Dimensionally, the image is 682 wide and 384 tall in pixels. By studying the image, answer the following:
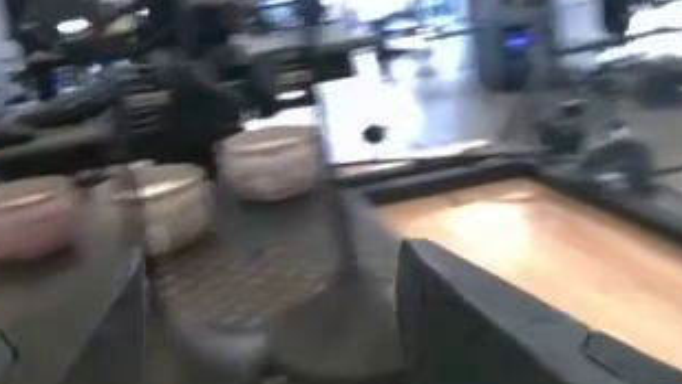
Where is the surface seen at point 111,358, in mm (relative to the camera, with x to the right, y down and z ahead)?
(-25, 18, 74)

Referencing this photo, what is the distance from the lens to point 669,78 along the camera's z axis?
445.1 cm

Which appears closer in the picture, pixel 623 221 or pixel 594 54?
pixel 623 221

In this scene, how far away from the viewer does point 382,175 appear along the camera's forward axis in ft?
2.906

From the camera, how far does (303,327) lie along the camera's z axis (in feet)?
0.829

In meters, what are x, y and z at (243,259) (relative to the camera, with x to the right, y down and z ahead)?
(-0.048, 0.033, 0.349)

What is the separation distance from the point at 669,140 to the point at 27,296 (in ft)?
12.825

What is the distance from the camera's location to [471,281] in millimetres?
93

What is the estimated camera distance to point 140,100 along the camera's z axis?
58.5cm

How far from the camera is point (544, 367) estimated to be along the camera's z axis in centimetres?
7.3

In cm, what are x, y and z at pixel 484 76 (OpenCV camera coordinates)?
(97.4, -81.8, 521.5)

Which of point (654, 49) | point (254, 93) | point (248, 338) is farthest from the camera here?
point (654, 49)

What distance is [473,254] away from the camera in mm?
678

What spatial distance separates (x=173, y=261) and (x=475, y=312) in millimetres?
291

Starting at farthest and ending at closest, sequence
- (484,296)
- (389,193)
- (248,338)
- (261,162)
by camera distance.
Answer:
(389,193)
(261,162)
(248,338)
(484,296)

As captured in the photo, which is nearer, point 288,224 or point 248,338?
point 248,338

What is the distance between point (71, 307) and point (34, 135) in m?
1.226

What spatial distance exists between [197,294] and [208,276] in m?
0.021

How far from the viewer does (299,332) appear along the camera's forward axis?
0.252 metres

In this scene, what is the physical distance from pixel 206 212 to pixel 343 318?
6.83 inches

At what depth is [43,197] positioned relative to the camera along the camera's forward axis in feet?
1.292

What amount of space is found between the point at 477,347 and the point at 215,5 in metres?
0.561

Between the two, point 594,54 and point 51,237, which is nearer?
point 51,237
